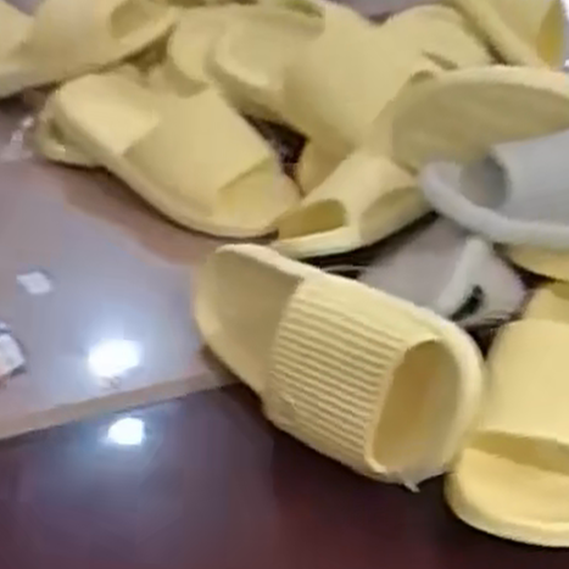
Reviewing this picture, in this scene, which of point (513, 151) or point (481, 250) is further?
point (513, 151)

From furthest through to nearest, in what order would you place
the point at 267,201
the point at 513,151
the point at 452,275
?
the point at 267,201, the point at 513,151, the point at 452,275

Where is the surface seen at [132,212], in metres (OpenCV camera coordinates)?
(-0.140, -0.064, 0.848)

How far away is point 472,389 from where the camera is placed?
20.27 inches

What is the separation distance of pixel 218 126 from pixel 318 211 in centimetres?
19.0

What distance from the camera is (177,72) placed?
3.039 ft

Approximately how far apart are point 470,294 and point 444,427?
0.12 metres

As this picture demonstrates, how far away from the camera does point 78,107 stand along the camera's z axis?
0.97 metres

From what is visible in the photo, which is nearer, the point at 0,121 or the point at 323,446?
the point at 323,446

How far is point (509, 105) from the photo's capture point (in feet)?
2.22

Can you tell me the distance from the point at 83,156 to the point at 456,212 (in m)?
0.40

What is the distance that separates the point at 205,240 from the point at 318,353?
11.10 inches

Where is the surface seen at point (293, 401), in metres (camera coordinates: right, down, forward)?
(0.005, 0.073, 0.568)

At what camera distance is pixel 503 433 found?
0.52 meters

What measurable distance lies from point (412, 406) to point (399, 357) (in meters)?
0.03

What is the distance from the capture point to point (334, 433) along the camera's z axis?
55.7cm

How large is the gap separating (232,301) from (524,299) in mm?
206

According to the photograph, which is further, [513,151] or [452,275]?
[513,151]

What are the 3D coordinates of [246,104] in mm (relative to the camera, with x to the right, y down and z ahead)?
(-39, -170, 921)

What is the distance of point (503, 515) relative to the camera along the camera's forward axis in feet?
1.65

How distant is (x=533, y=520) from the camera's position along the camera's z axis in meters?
0.50

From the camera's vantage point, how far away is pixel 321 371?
1.834 feet

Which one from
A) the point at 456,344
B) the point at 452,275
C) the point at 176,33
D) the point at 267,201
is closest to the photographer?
the point at 456,344
